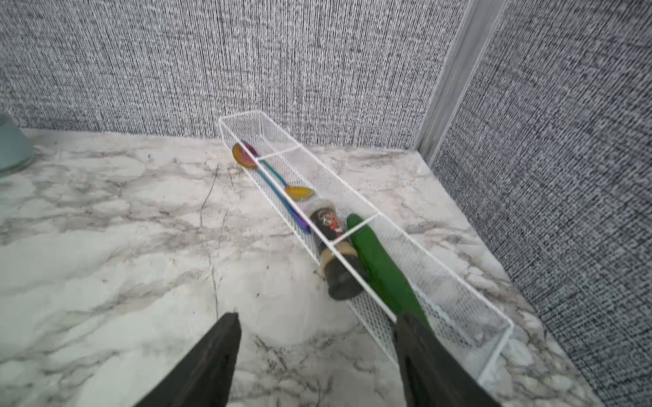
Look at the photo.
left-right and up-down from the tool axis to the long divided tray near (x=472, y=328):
14.9 cm right / 11.8 cm down
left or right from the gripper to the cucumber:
right
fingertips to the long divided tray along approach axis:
8.4 cm
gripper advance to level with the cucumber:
10.1 cm
